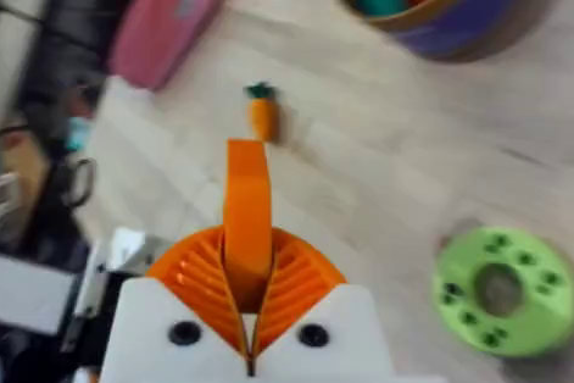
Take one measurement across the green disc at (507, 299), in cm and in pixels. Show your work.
Real span ~ 8.6 cm
Edge pixels: (507, 228), (507, 356)
Span in the image = 356 - 228 = 128 px
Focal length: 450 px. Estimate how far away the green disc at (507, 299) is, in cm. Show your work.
Distance = focal length * real span / span in the image = 450 * 8.6 / 128 = 30.2 cm
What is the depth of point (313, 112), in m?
0.497
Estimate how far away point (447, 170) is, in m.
0.373
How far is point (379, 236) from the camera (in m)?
0.405
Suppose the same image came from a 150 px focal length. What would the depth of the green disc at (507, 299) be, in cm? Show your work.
Distance = focal length * real span / span in the image = 150 * 8.6 / 128 = 10.1 cm
